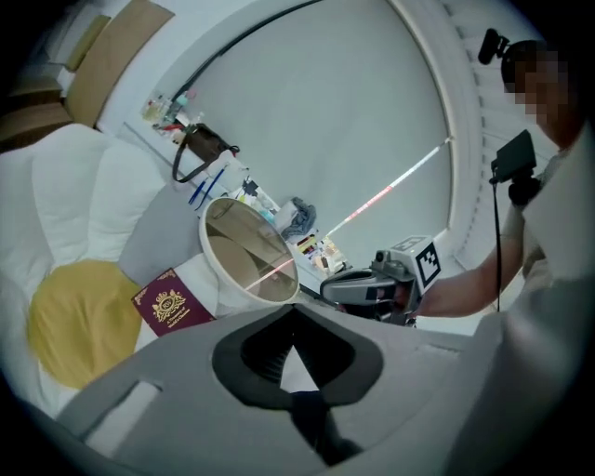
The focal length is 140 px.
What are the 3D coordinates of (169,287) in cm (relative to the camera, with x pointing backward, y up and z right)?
(-31.4, -15.2, -37.0)

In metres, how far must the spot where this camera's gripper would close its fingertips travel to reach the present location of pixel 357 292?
0.10

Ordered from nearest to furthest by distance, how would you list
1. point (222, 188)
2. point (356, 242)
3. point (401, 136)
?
point (222, 188) < point (401, 136) < point (356, 242)

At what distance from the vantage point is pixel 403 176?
1.20 m

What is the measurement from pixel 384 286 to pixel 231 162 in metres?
0.94

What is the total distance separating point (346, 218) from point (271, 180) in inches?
32.03

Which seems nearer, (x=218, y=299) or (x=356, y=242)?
(x=218, y=299)

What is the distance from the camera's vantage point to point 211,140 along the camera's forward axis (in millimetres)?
754

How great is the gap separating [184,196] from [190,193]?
52 millimetres

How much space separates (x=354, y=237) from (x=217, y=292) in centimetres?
149.0

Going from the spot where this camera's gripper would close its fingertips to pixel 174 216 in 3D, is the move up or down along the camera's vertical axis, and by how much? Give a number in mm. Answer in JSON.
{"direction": "up", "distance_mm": 124}

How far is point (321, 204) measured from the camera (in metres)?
1.25

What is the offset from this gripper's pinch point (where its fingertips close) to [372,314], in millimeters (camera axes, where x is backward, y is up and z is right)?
(-83, -74, 114)

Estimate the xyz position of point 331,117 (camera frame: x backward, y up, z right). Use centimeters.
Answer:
(-84.4, 88.0, 26.1)

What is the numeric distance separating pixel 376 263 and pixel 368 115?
1.27 metres

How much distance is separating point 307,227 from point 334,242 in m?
0.57

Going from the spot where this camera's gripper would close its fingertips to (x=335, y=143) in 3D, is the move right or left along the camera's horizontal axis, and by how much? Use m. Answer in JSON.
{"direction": "right", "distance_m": 0.295}

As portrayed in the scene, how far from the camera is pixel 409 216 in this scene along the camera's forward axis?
1.54m

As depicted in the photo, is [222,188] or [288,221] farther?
[288,221]

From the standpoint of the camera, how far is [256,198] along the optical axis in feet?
3.39

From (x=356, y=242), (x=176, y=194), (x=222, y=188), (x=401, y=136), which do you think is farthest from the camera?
(x=356, y=242)

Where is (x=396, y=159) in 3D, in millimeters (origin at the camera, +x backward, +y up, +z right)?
(-1084, 738, 963)

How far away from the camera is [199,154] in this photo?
2.494 feet

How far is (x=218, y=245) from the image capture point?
0.80 m

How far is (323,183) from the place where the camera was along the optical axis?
1.14 meters

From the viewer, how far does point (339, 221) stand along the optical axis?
139.6 centimetres
